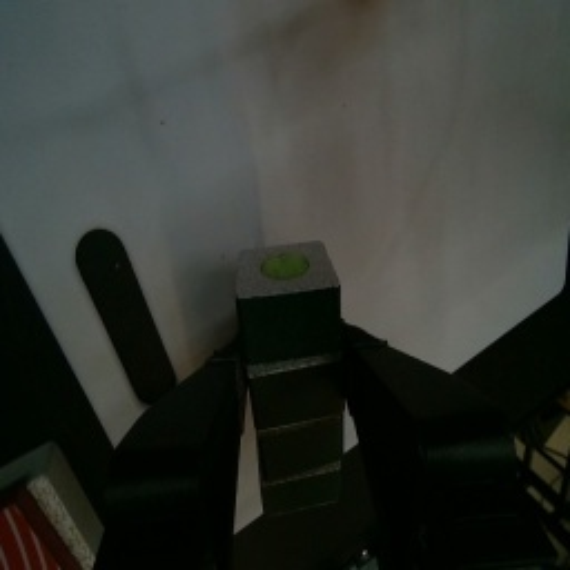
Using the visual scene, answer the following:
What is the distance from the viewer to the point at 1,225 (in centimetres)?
13.1
